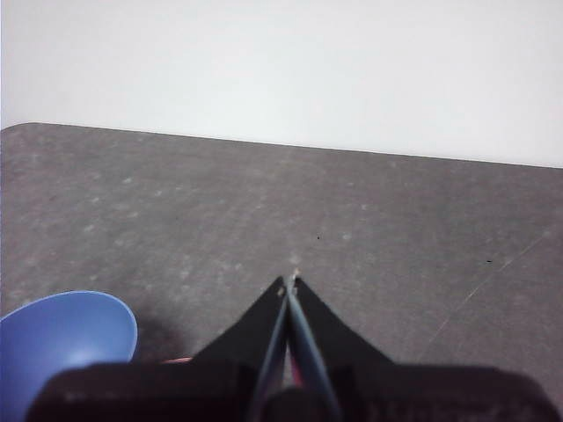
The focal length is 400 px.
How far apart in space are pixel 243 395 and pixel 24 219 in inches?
27.34

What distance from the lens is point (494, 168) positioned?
2.392 feet

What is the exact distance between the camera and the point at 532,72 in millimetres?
657

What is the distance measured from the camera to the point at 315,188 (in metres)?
0.684

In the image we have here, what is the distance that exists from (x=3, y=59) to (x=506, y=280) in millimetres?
1056

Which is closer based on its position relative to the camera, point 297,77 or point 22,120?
point 297,77

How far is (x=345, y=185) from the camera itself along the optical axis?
690mm

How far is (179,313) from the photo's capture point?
1.532ft

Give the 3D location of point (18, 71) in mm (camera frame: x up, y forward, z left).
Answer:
(306, 877, 596)

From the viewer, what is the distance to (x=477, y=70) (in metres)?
0.674

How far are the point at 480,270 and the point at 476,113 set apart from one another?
333 mm

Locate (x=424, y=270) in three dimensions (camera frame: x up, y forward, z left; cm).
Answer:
(-7.9, 51.5, -17.6)

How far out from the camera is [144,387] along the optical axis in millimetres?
53

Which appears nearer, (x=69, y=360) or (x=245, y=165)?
(x=69, y=360)

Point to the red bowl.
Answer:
[178,360]

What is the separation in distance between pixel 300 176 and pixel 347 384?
66.5 centimetres

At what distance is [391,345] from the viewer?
424mm

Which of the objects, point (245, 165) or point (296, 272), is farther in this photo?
point (245, 165)
